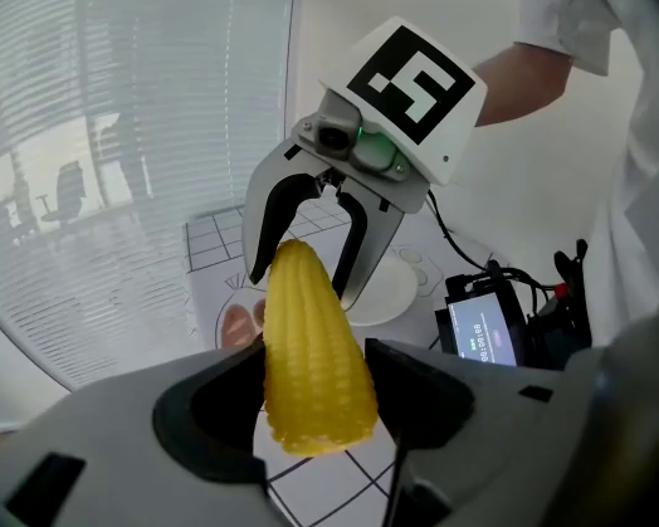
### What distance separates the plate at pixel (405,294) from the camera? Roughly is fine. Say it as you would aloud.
Twenty-seven centimetres

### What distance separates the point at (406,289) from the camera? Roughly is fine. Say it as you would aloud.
Twenty-eight centimetres

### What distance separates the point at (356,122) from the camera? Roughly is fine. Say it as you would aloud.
Nine centimetres

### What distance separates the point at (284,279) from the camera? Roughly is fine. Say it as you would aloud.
Eleven centimetres

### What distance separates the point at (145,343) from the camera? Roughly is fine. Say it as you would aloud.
Forty-seven centimetres

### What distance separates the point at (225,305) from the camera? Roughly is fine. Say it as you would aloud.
Twenty-three centimetres

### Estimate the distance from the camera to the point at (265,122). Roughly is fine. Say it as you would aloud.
Forty centimetres

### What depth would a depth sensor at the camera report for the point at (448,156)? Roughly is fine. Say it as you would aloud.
Nine centimetres

